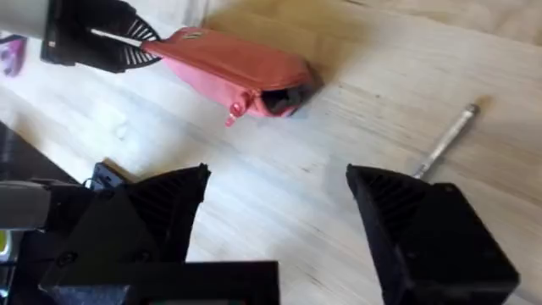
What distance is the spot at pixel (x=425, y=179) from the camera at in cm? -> Somewhere near 33.5 centimetres.
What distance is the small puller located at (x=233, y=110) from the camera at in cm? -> Somewhere near 35.0 centimetres.
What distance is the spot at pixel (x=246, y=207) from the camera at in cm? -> Somewhere near 44.3 centimetres.
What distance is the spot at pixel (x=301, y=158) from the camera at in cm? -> Somewhere near 40.1 centimetres.
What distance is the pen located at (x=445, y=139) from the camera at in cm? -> Somewhere near 31.9 centimetres.
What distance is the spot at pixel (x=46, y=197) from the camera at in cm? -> Somewhere near 40.5 centimetres.
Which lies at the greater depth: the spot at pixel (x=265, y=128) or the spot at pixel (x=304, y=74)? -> That would be the spot at pixel (x=265, y=128).
